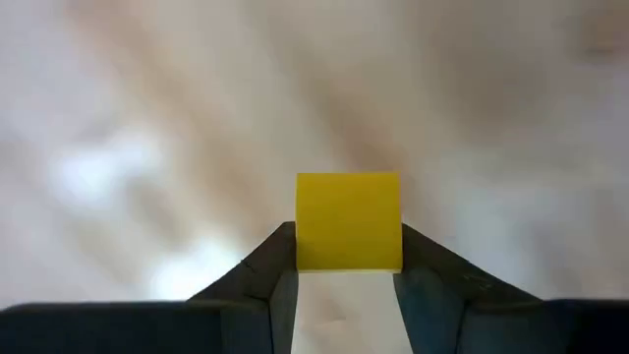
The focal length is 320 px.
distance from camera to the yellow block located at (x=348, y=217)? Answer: Maybe 9 cm.
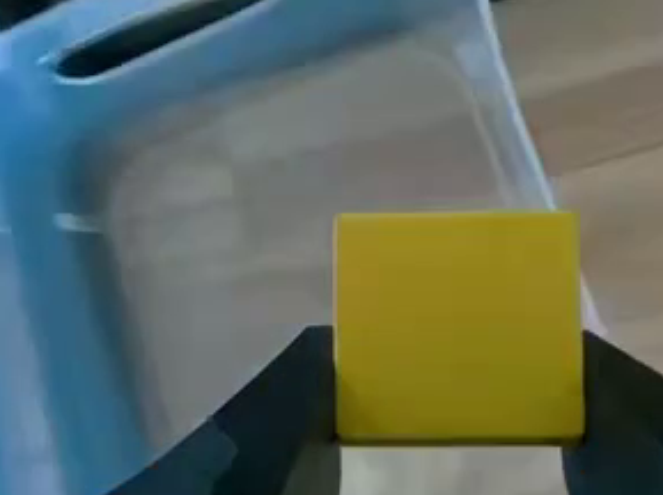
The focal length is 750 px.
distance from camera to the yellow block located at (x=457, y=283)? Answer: Maybe 9 cm.
